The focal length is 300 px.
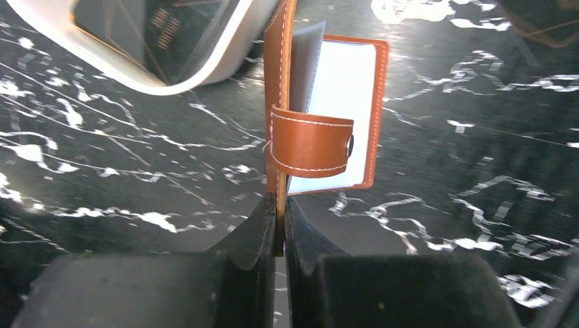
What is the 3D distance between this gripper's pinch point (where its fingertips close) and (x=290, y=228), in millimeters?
51

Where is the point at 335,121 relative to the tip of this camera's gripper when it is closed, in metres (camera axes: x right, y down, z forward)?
(0.020, -0.033, -0.048)

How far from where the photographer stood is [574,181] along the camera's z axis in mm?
226

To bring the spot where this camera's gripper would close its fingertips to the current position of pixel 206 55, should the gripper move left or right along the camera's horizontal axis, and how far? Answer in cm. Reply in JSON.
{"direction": "left", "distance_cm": 3.3}

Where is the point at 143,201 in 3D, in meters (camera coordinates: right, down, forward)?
(-0.114, 0.028, 0.236)

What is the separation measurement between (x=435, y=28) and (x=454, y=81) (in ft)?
0.128

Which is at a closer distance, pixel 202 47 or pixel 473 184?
pixel 202 47

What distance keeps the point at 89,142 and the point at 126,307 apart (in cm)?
23.6

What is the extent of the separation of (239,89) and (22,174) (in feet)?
0.617

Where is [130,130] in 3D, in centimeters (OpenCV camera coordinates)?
(-11.5, -2.7, 22.0)

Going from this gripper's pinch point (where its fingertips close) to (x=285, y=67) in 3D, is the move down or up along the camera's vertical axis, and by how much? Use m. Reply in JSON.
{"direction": "up", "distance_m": 0.053}

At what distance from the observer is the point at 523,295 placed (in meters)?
0.258

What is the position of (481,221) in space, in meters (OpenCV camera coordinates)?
(0.160, 0.044, 0.237)

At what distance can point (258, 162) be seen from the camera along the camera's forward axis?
0.225 metres

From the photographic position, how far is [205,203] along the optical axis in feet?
0.775

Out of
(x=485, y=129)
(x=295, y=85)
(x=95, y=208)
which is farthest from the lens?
(x=95, y=208)

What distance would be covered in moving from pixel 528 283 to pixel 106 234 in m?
0.366

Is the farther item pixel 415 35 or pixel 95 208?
pixel 95 208

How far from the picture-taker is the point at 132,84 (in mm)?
132

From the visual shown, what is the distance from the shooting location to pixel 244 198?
0.234 metres

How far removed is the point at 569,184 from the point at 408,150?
131 millimetres

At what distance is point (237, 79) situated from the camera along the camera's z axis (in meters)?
0.208

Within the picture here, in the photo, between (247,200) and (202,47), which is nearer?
(202,47)

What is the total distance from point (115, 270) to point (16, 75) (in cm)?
25.9

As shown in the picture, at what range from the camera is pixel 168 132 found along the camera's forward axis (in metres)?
0.220

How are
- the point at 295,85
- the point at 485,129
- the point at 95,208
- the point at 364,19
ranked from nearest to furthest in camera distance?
the point at 295,85
the point at 364,19
the point at 485,129
the point at 95,208

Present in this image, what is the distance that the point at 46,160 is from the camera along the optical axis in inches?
8.96
